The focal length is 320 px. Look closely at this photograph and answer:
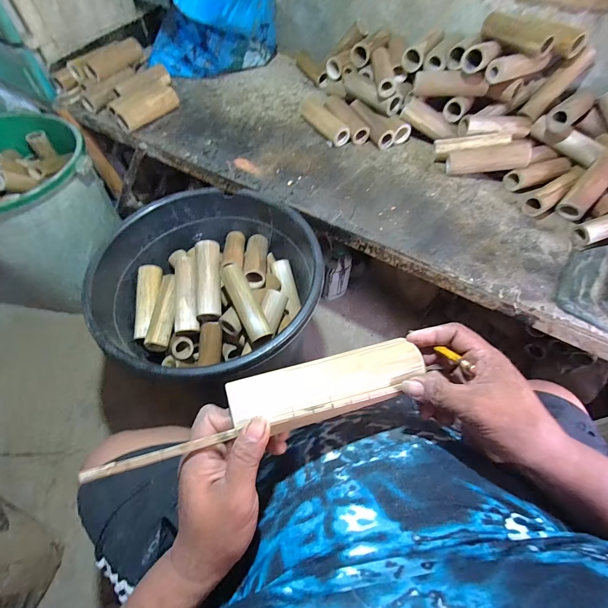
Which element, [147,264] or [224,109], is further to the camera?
[224,109]

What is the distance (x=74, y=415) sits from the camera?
103.4 cm

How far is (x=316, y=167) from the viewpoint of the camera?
865 mm

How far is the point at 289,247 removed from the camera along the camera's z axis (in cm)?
82.6

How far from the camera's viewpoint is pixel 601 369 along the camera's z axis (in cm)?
86.5

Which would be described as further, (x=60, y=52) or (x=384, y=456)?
(x=60, y=52)

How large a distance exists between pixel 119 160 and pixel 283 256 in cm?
86.7

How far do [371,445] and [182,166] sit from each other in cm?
86.4

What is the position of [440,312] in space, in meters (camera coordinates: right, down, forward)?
(0.484, 0.031, 1.145)

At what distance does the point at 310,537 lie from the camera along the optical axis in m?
0.26

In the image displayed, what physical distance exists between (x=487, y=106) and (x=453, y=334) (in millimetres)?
936

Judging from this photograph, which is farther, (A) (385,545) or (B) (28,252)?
(B) (28,252)

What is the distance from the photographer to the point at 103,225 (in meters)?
1.05

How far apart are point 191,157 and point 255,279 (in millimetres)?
395

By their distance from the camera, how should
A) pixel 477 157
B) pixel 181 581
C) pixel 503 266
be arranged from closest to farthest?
pixel 181 581 → pixel 503 266 → pixel 477 157

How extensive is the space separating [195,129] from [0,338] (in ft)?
3.40

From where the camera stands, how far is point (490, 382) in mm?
270

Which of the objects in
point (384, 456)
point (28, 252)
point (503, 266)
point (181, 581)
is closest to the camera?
point (181, 581)

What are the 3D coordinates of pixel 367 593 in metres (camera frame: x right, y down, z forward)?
(0.043, 0.193, 0.215)

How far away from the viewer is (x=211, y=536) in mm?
232

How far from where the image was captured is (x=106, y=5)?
104.0 cm

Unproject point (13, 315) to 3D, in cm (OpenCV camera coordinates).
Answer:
(-109.4, 4.4, 121.8)

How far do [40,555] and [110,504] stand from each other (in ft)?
1.95
